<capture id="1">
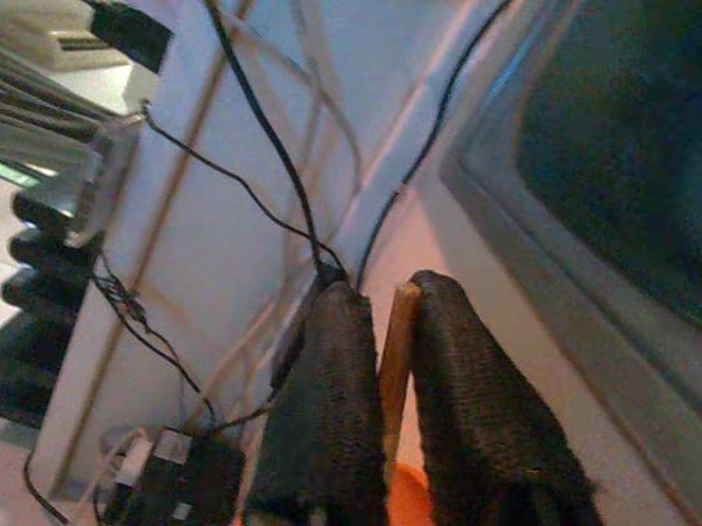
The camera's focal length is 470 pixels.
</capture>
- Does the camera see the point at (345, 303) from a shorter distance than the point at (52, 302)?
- yes
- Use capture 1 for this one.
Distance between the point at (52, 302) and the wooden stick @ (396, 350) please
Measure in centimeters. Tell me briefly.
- Roughly 58.6cm.
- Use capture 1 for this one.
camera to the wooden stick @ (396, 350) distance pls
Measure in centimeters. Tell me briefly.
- About 9.4cm.
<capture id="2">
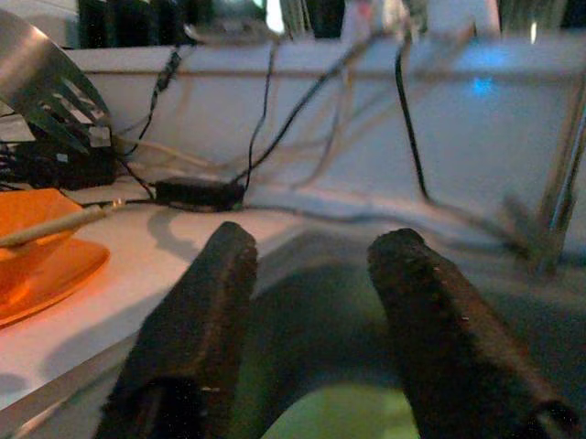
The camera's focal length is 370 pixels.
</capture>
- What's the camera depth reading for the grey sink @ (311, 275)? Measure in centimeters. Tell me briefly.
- I'd say 38.2cm.
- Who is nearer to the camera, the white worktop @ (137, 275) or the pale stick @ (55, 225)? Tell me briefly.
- The pale stick is closest.
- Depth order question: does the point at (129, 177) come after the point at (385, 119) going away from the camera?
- yes
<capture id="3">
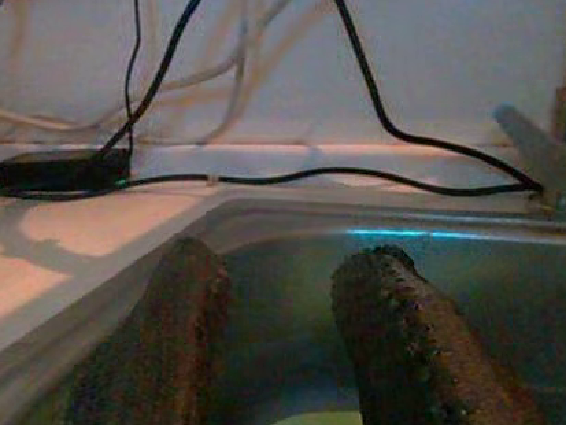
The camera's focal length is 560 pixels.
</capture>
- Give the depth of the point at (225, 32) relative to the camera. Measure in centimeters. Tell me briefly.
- Depth: 47.9cm.
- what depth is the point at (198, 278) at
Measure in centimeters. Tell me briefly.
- About 8.5cm.
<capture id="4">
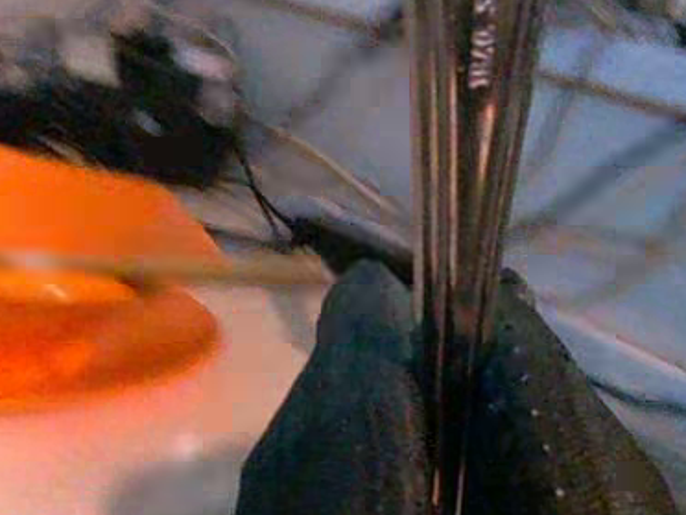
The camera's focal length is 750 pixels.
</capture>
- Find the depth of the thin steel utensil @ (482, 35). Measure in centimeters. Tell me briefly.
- 6.7cm from the camera.
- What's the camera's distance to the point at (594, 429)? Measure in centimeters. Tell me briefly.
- Close to 6.5cm.
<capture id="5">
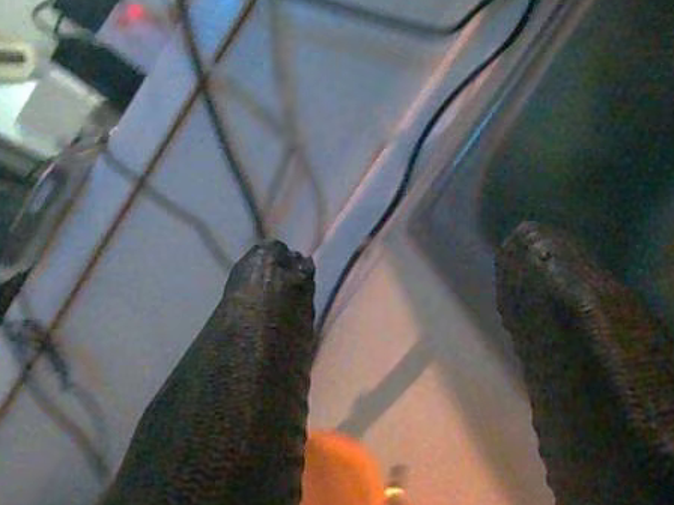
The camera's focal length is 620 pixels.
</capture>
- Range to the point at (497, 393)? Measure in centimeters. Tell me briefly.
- 27.0cm.
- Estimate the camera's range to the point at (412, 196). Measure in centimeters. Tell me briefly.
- The camera is 50.7cm from the point at (412, 196).
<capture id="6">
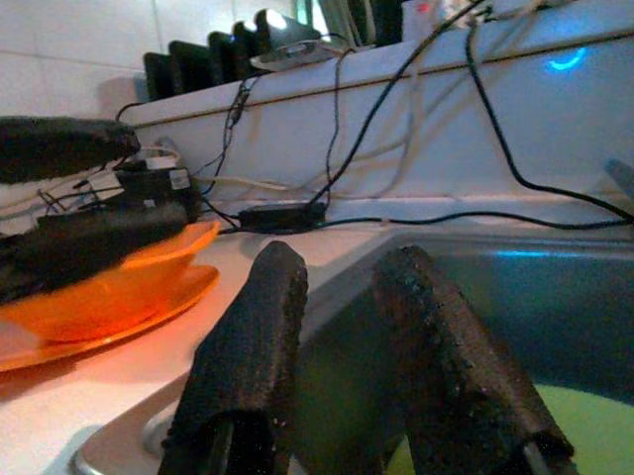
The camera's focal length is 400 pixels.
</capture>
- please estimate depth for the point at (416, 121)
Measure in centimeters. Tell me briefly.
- Around 49.8cm.
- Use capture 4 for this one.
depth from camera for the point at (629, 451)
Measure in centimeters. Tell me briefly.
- About 6.4cm.
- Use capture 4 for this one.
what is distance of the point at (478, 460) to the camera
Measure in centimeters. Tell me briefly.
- 6.9cm or so.
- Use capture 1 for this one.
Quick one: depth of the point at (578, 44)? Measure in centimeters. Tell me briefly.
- Approximately 30.7cm.
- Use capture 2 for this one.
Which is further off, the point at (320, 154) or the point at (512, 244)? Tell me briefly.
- the point at (320, 154)
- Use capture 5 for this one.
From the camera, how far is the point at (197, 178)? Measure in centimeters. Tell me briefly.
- About 50.6cm.
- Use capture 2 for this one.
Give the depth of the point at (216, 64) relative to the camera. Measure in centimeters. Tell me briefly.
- That's 54.0cm.
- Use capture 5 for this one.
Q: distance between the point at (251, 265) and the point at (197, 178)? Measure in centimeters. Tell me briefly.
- Approximately 42.9cm.
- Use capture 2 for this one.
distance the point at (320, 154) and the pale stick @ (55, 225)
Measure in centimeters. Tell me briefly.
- Estimated: 34.5cm.
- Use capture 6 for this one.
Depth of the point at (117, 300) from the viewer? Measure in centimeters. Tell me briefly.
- Looks like 27.1cm.
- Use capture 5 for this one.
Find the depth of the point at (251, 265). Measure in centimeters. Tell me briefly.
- Roughly 9.3cm from the viewpoint.
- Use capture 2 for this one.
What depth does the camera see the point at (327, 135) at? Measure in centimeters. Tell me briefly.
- Approximately 48.6cm.
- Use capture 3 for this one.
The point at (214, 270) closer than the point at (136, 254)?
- yes
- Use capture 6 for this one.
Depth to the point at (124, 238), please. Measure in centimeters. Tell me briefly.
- 13.8cm, roughly.
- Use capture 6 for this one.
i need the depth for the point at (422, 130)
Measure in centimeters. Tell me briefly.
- About 49.9cm.
